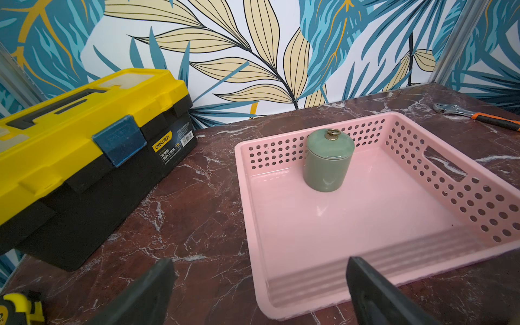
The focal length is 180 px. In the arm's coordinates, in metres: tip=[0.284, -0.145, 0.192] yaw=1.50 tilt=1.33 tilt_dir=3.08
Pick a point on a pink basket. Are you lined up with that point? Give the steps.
Pink basket: pixel (421, 212)
Spot straight below the gripper: (265, 316)
Error right in the picture ≈ 0.263 m
Error up in the picture ≈ 0.138 m
Picture right, in the arm's axes = (cos(yaw), sin(yaw)) = (cos(1.50), sin(1.50)) = (0.071, 0.997)
Picture up, in the arm's axes = (-sin(yaw), cos(yaw)) = (-0.997, 0.071)
Move = error right × picture right + error up × picture up = 0.263 × (0.071, 0.997) + 0.138 × (-0.997, 0.071) = (-0.119, 0.272) m
Target = tip + move = (0.284, -0.145) + (-0.119, 0.272) = (0.165, 0.127) m
Length of the move = √((-0.119)² + 0.272²) = 0.297 m
Lined up (within 0.02 m)? 0.297 ≥ 0.02, so no
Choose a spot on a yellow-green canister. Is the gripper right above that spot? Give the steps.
Yellow-green canister: pixel (329, 150)
Spot straight below the gripper: (265, 316)
Error right in the picture ≈ 0.111 m
Error up in the picture ≈ 0.197 m
Picture right, in the arm's axes = (cos(yaw), sin(yaw)) = (cos(1.50), sin(1.50)) = (0.071, 0.997)
Picture up, in the arm's axes = (-sin(yaw), cos(yaw)) = (-0.997, 0.071)
Move = error right × picture right + error up × picture up = 0.111 × (0.071, 0.997) + 0.197 × (-0.997, 0.071) = (-0.189, 0.125) m
Target = tip + move = (0.284, -0.145) + (-0.189, 0.125) = (0.095, -0.020) m
Length of the move = √((-0.189)² + 0.125²) = 0.227 m
Lined up (within 0.02 m)? 0.227 ≥ 0.02, so no
